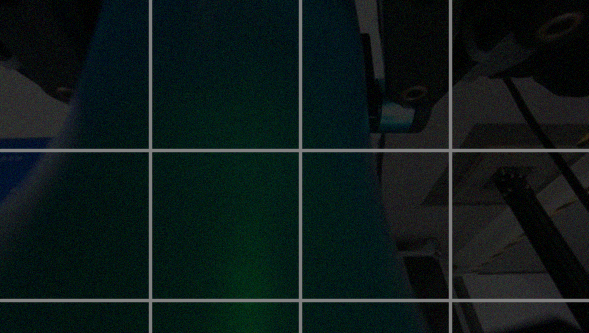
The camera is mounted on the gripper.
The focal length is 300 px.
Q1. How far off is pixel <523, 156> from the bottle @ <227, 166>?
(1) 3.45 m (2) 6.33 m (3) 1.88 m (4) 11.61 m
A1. 3

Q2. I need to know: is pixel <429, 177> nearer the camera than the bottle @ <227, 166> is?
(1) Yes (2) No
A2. 2

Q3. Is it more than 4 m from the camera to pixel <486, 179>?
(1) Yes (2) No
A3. 2

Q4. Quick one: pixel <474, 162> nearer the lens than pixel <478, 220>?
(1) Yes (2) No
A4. 1

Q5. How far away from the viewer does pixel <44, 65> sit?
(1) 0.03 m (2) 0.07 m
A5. 2

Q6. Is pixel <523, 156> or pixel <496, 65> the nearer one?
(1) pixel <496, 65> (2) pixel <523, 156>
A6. 1

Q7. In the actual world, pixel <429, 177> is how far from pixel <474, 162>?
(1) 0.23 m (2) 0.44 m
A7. 1

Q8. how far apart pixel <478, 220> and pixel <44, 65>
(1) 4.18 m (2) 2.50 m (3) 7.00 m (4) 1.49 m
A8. 2

